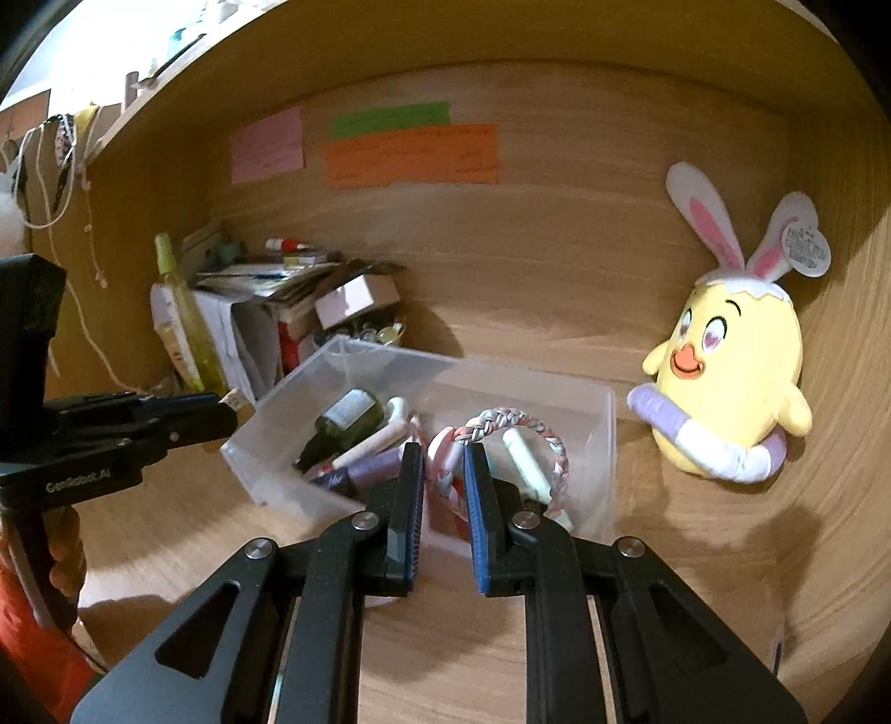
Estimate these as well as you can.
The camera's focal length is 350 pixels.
For a two-finger grasp, how wide is the dark bottle @ 357,413?
A. 36 mm B. 76 mm C. 110 mm D. 53 mm
A. 36 mm
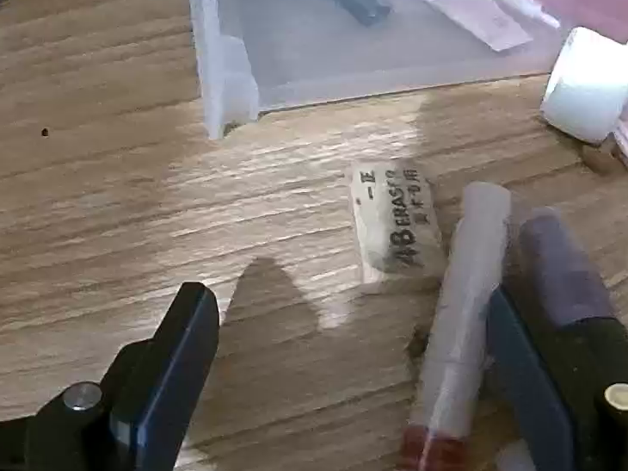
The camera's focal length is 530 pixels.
For a two-finger grasp, how wide is the small labelled block @ 390,194?
A. 24 mm B. 11 mm
A. 24 mm
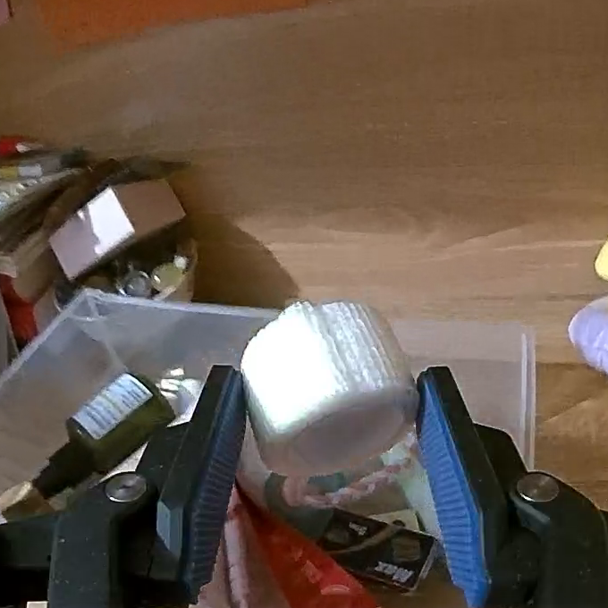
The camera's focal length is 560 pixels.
For a two-finger grasp, how wide is the white tape roll?
A. 74 mm B. 34 mm
B. 34 mm
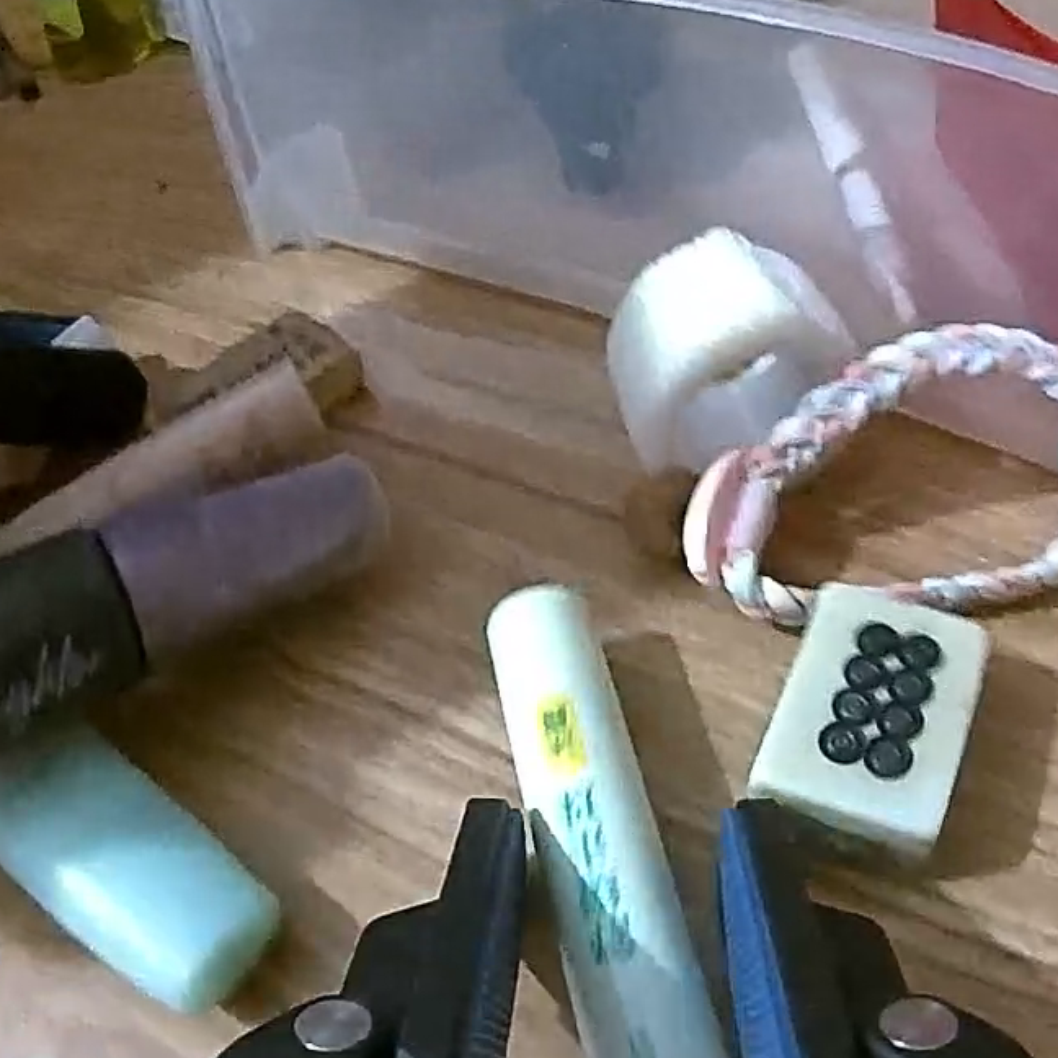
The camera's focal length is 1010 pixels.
For a two-finger grasp, how wide is the tape roll @ 724,330?
A. 77 mm B. 35 mm C. 167 mm D. 366 mm
B. 35 mm
